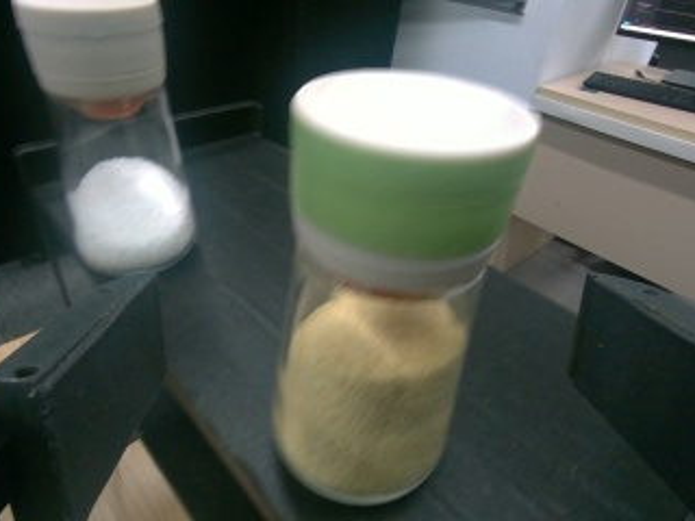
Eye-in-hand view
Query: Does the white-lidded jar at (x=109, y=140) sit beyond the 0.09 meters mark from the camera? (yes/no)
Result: Yes
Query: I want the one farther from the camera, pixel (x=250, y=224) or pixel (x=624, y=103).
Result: That would be pixel (x=624, y=103).
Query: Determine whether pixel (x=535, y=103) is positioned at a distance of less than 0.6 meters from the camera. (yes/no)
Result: No
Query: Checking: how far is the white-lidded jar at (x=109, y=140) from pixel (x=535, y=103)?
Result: Around 1.28 meters.
